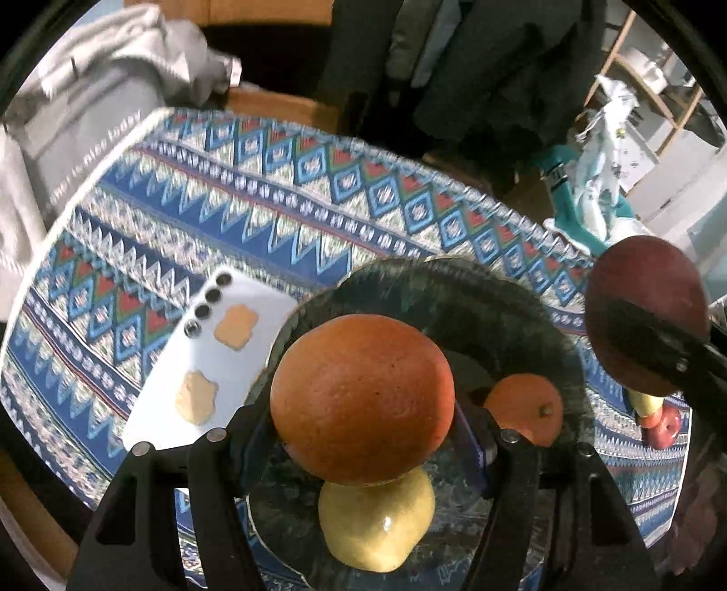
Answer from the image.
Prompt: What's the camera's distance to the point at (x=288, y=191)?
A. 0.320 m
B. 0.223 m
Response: B.

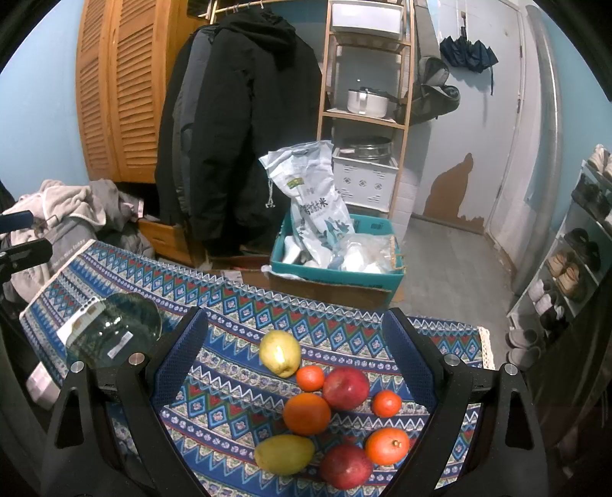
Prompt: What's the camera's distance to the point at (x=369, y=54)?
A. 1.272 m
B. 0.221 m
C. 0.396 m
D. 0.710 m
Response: D.

